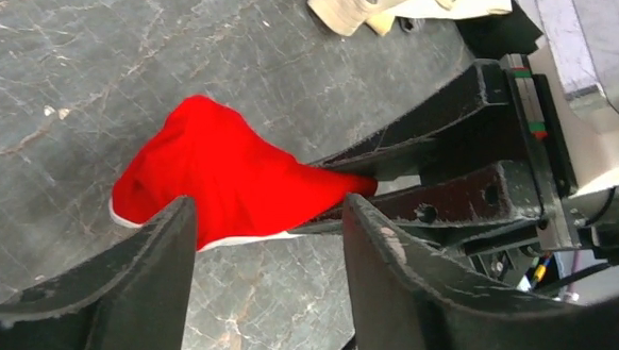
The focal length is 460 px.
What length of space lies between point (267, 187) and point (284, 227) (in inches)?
0.96

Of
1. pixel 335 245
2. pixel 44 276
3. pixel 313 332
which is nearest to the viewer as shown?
pixel 44 276

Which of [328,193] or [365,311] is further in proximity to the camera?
[328,193]

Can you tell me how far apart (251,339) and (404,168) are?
0.13m

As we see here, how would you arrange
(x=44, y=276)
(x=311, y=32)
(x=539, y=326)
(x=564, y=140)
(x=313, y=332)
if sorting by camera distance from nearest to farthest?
1. (x=539, y=326)
2. (x=564, y=140)
3. (x=44, y=276)
4. (x=313, y=332)
5. (x=311, y=32)

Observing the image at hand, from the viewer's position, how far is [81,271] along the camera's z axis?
0.09 meters

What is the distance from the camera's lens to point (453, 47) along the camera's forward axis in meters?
0.50

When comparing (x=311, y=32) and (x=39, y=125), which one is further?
(x=311, y=32)

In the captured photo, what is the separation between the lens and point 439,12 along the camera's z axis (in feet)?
1.46

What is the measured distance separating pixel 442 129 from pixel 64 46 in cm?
19.8

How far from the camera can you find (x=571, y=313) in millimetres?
41

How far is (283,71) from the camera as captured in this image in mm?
333

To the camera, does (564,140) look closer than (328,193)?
Yes

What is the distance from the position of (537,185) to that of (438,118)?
50 millimetres

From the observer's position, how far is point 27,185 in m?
0.21

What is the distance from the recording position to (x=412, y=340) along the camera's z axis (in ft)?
0.24

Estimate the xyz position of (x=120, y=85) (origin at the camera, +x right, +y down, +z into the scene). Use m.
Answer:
(-0.107, -0.051, 0.250)

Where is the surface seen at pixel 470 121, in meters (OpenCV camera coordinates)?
(0.067, -0.023, 0.198)

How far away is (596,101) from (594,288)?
0.51 metres

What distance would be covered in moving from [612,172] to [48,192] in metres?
0.24

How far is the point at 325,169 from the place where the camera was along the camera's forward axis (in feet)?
0.78

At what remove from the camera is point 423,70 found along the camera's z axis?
1.485 feet

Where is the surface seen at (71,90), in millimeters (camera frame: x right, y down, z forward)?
(-126, -44, 232)
